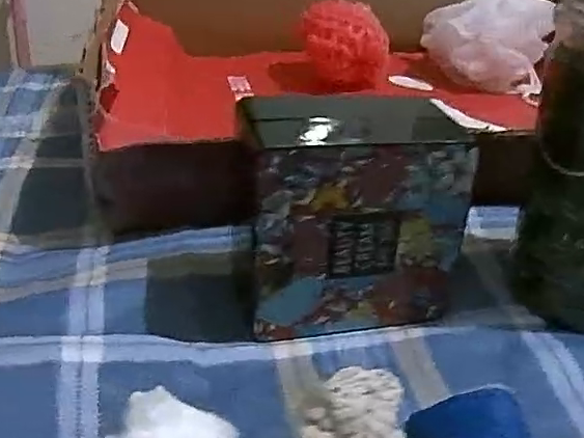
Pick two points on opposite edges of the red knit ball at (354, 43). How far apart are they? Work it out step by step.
Real span ≈ 5.4 cm
Opposite edges: (302, 48), (389, 41)
Span in pixels = √((389 - 302)² + (48 - 41)²) = 87 px
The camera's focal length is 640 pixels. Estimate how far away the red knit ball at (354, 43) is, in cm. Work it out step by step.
Distance from the camera = focal length × real span / span in pixels = 640 × 5.4 / 87 = 39.7 cm
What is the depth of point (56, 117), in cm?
34.3
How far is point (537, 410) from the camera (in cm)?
18.4
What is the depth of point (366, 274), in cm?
19.9
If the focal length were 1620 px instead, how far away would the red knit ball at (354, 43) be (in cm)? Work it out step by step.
Distance from the camera = focal length × real span / span in pixels = 1620 × 5.4 / 87 = 100.6 cm
